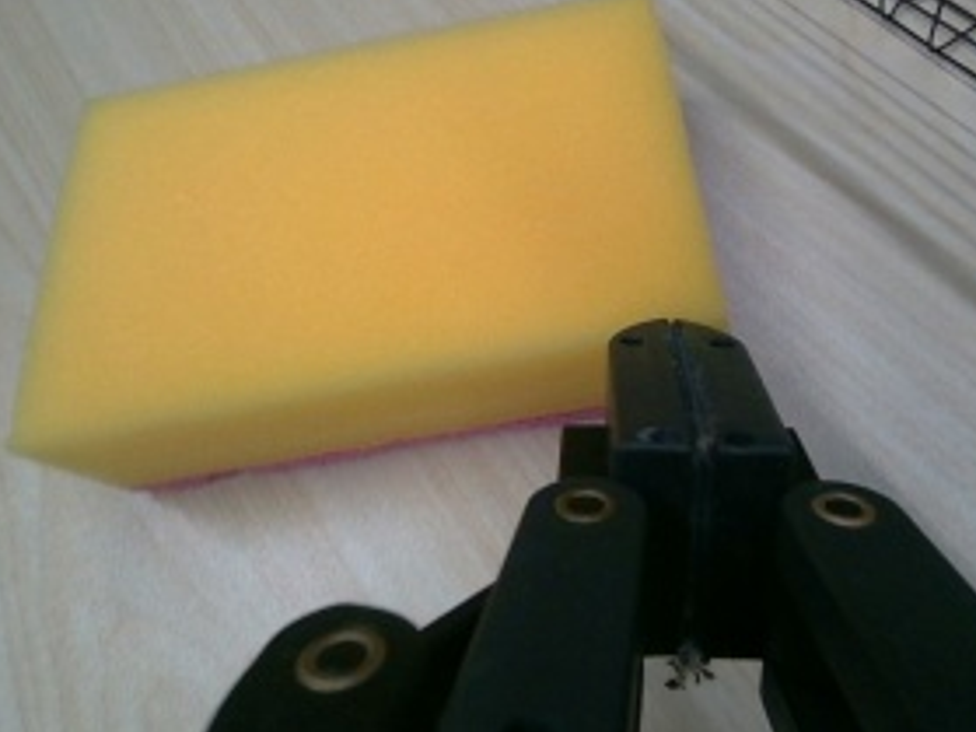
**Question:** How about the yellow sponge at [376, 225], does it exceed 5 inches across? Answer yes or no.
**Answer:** No

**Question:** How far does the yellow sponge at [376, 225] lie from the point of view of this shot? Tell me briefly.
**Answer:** The yellow sponge at [376, 225] has a depth from the camera of 12.3 centimetres.

